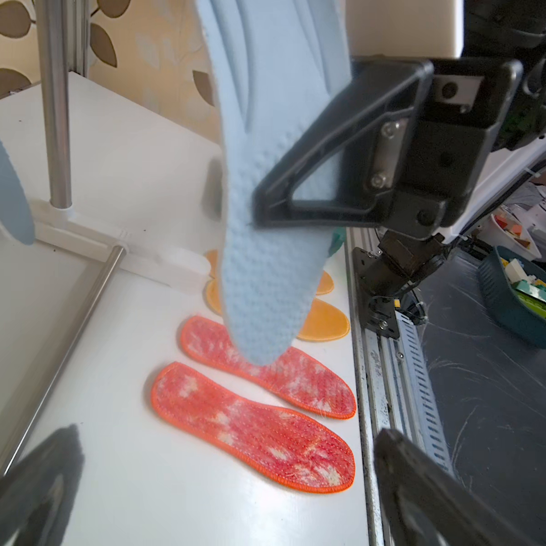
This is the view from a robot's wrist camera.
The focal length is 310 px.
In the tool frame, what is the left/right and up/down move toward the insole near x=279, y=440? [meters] Move the gripper 0.06 meters right and 0.22 meters down.
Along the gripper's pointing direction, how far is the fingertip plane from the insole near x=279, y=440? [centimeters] About 16 centimeters.
